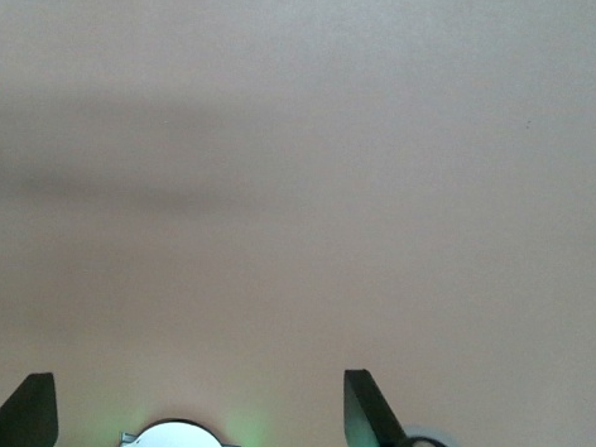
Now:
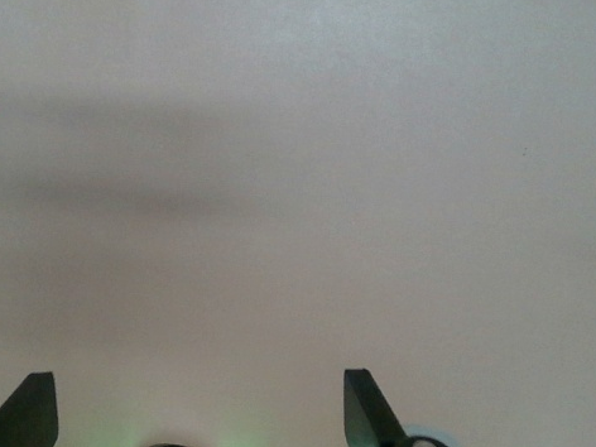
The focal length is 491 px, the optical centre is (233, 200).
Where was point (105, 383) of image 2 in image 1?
[113, 359]
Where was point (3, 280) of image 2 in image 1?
[11, 258]
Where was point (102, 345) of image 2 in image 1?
[110, 321]
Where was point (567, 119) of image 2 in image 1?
[573, 91]
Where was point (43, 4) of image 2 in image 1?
out of view
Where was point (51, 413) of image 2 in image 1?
on the gripper
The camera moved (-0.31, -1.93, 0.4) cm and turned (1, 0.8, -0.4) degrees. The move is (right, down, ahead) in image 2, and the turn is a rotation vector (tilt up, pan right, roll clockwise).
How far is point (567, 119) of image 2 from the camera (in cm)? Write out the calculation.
Same point in image 1: (573, 91)
Lens distortion: small
Corrected for the turn = (573, 91) rotated by (-1, -0.8, 0.4) degrees = (562, 103)
Shift in y = 103 - 119 = -16 px
Pixels from centre = 103 - 200 = -97 px
Depth = (focal length * move down - pixels from centre * move ahead) / shift = (491 * (-1.93) - (-97) * 0.4) / (-16) = (-947.63 - (-38.8)) / (-16) = -908.83 / (-16) = 56.8 cm
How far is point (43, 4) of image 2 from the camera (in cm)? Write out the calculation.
Same point in image 1: out of view, so can't triangulate
Estimated depth ≈ 55.1 cm
